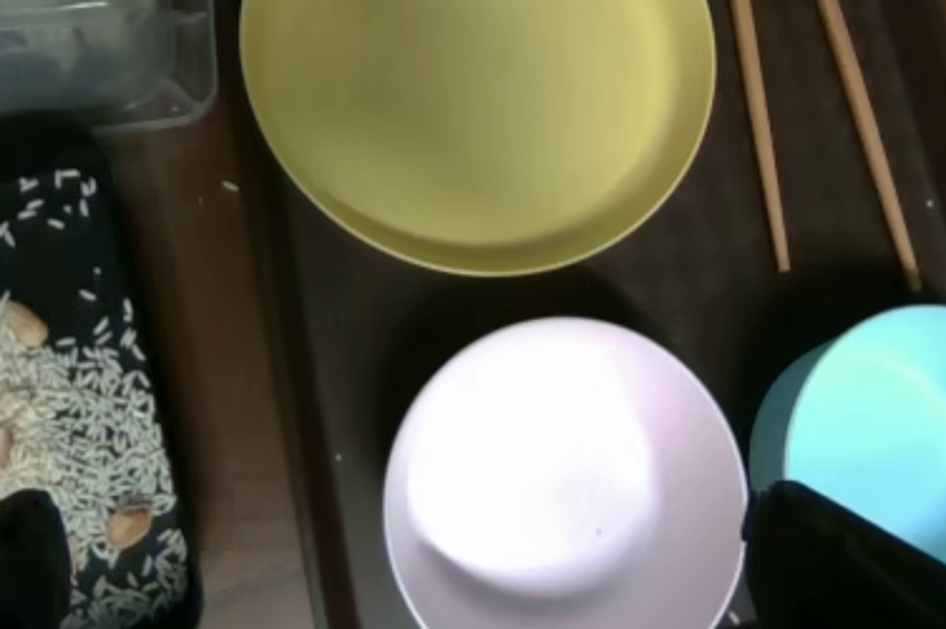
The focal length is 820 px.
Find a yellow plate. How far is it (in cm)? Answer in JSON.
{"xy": [476, 28], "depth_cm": 32.8}
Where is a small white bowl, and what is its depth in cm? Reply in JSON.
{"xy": [564, 481], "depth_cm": 29.5}
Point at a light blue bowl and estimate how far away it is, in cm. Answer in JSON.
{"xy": [924, 418], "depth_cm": 31.9}
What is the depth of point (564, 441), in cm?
29.5
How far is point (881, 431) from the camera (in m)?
0.318
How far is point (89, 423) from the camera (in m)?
0.285
